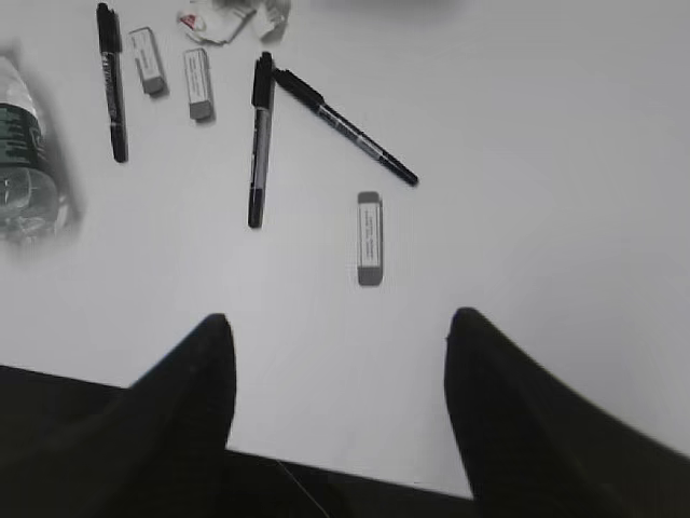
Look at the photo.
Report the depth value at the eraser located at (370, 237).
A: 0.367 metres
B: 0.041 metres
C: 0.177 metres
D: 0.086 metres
A
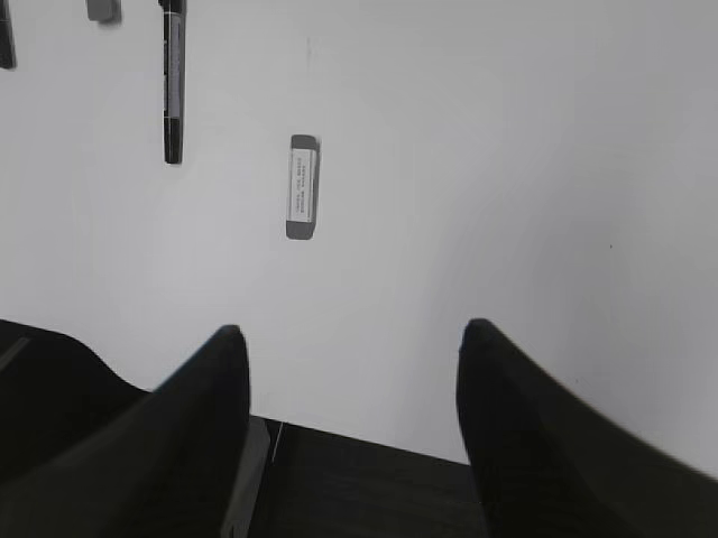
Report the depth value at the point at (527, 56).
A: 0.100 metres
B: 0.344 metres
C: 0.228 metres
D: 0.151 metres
B
